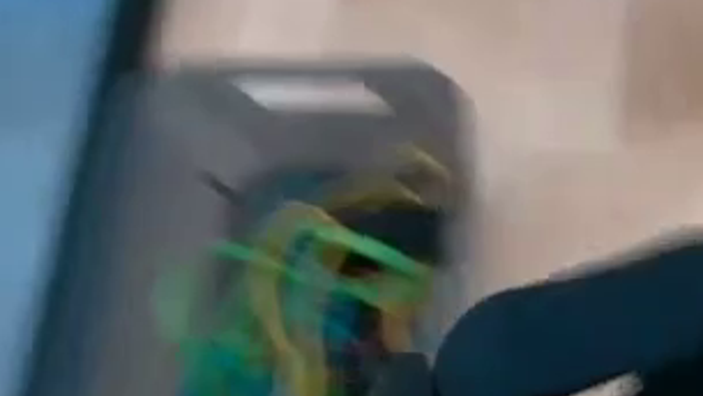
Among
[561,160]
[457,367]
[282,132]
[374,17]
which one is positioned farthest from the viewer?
[374,17]

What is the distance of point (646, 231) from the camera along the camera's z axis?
0.977 ft

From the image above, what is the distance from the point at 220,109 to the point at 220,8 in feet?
0.35

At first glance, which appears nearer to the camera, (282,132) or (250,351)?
(250,351)

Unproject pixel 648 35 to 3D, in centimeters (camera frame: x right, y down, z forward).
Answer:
(12.9, -7.0, 32.6)

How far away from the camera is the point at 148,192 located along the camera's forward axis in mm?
321

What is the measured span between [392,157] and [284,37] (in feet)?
0.32

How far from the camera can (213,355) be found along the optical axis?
327mm

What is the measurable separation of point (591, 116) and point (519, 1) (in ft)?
0.23

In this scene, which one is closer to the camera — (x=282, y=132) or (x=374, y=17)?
(x=282, y=132)

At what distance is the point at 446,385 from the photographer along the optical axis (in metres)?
0.09

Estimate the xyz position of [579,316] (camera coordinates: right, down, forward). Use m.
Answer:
(0.029, 0.015, 0.093)

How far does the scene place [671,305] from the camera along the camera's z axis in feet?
0.30

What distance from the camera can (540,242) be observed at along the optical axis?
0.31 m

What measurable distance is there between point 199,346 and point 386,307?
91 millimetres

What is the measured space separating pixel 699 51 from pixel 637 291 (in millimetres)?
259

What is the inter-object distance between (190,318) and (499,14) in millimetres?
199

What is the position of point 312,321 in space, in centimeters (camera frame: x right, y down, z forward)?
(-1.6, 5.1, 30.2)

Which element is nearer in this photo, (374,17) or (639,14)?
(639,14)

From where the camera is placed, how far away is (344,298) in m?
0.30

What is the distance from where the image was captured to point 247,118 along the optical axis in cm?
33.5

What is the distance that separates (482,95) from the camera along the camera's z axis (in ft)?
1.12

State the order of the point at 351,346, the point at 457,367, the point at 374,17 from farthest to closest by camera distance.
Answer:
the point at 374,17 > the point at 351,346 > the point at 457,367
